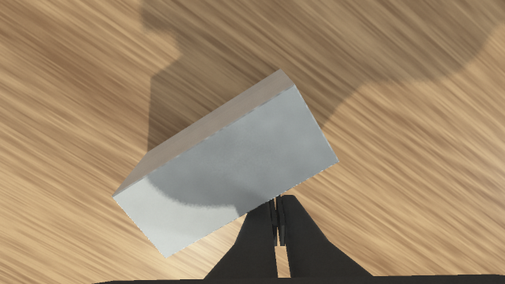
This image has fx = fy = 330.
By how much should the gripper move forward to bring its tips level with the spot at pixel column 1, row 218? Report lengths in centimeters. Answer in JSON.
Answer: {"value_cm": 2.1}
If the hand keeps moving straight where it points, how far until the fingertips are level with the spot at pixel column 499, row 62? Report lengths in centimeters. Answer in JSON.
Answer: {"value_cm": 2.5}
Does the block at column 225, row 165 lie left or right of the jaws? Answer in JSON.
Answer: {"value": "left"}
